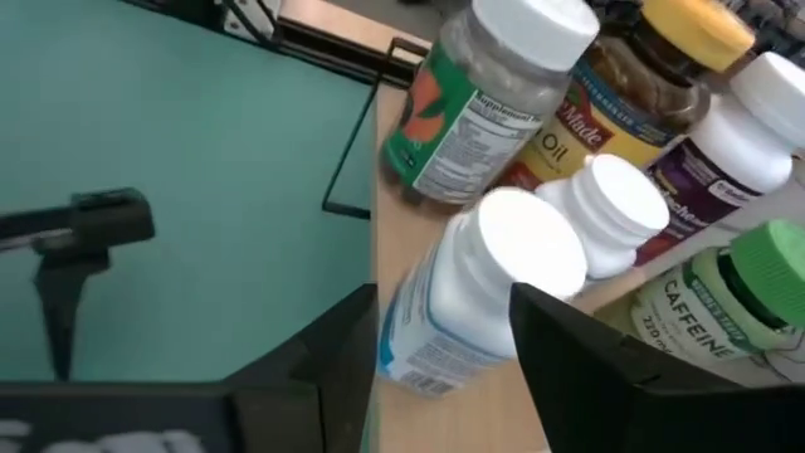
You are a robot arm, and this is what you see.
Question: Across and up/down, how far is the yellow cap near <699, 30> from where the TCP is pointing? I need it in cm. Use a full sentence.
Answer: The sideways and vertical offset from the gripper's axis to the yellow cap near <699, 30> is 11.1 cm to the right and 7.3 cm up.

Question: Across and up/down, how far is the orange-and-green label near <472, 107> from where the TCP is pointing? I need it in cm. Use a full sentence.
Answer: The sideways and vertical offset from the gripper's axis to the orange-and-green label near <472, 107> is 1.7 cm to the right and 4.3 cm up.

Question: How much further along its pointing direction must the tool tip go to reach the level of the yellow cap near <699, 30>? I need it in cm. Use a full sentence.
Answer: The remaining forward travel before the fingers are even with the yellow cap near <699, 30> is 8.8 cm.

Question: What depth does the camera see the orange-and-green label near <472, 107> at? I need it in cm. Use a full sentence.
Answer: Seen from the camera, the orange-and-green label near <472, 107> lies at a depth of 16.8 cm.

